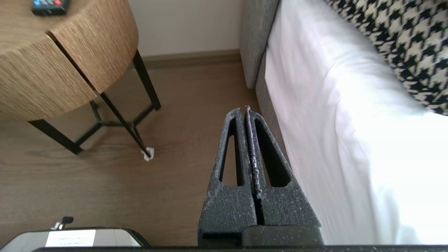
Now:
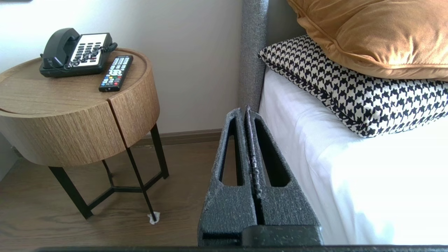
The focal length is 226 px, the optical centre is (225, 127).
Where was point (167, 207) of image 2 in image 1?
[161, 142]
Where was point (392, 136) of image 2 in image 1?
out of view
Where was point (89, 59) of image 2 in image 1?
out of view
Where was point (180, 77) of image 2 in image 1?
out of view
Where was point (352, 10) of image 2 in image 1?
out of view
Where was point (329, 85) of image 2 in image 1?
[397, 20]
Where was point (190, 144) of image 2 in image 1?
[184, 69]
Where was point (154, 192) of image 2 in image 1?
[146, 126]
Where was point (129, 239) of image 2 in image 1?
[125, 176]
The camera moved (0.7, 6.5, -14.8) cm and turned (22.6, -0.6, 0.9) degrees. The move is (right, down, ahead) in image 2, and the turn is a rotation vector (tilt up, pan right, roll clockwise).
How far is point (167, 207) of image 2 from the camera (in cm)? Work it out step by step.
Match in image 1: (161, 142)
Lens distortion: small
With the camera's turn undone = (161, 142) rotated by (-22.6, 0.6, -0.9) degrees = (157, 240)
Shift in y = 240 − 207 = 33 px
Pixels from centre = 240 − 127 = 113 px
Depth = (focal length × move down − pixels from centre × move ahead) ÷ shift = (226 × 6.5 − 113 × (-14.8)) ÷ 33 = (1469 − (-1672.4)) ÷ 33 = 3141.4 ÷ 33 = 95.2 cm
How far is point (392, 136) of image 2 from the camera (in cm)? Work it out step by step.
Match in image 1: out of view, so can't triangulate
Estimated depth ≈ 42.3 cm
